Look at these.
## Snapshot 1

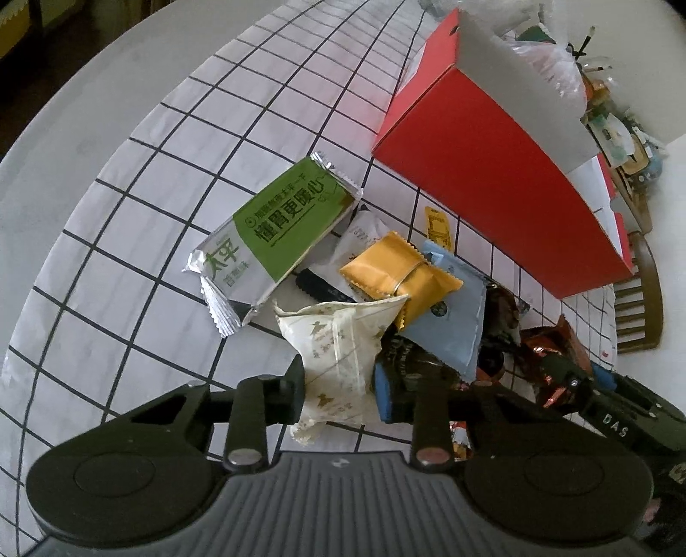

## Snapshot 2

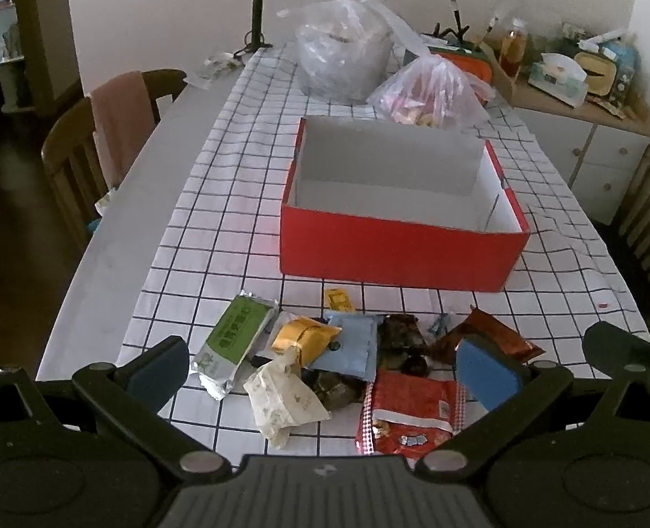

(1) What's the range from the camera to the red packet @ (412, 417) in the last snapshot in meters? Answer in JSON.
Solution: {"estimate_m": 0.35}
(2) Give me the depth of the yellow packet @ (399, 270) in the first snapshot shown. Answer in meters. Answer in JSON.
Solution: {"estimate_m": 0.17}
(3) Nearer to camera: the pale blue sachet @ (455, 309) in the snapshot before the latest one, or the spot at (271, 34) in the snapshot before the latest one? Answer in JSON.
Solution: {"estimate": "pale blue sachet @ (455, 309) in the snapshot before the latest one"}
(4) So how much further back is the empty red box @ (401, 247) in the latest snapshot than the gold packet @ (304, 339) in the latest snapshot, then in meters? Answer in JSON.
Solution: {"estimate_m": 0.06}
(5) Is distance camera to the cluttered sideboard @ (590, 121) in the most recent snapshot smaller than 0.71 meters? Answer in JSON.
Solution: {"estimate": false}
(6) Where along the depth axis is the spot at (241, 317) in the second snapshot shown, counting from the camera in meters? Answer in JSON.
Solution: {"estimate_m": 0.43}
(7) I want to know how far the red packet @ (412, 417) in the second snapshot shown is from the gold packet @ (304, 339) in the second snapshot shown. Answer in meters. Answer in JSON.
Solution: {"estimate_m": 0.12}
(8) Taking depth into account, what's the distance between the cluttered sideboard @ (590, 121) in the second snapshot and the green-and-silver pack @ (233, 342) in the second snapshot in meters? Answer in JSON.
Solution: {"estimate_m": 1.07}
